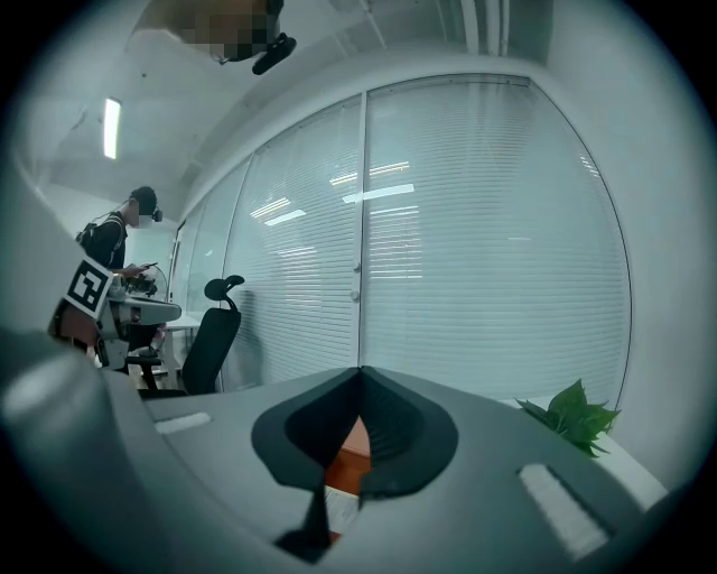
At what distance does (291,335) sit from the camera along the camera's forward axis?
2.306ft

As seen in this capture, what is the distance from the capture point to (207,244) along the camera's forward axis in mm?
1209

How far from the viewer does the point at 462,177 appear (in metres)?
0.492

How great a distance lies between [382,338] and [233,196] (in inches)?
60.07

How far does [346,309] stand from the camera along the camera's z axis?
611mm

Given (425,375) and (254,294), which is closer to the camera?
(425,375)

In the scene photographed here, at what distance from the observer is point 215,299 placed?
73.0 cm

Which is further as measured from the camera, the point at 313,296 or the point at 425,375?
the point at 313,296

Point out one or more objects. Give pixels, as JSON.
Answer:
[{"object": "orange box", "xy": [351, 441]}]

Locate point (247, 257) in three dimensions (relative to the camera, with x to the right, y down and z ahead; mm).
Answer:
(-678, -161, 902)

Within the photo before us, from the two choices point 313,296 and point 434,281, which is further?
point 313,296

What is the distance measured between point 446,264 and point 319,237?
503mm

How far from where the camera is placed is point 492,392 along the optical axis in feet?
1.285

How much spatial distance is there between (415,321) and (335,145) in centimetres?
92.0

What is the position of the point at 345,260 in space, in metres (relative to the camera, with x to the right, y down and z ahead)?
(-0.053, -0.089, 0.633)

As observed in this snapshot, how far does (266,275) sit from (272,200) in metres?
0.449

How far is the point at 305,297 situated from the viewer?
691 millimetres

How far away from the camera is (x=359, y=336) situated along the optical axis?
578 millimetres
